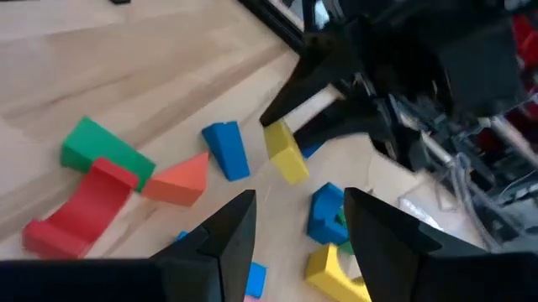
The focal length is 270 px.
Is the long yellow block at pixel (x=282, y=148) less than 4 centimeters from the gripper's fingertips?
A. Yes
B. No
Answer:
B
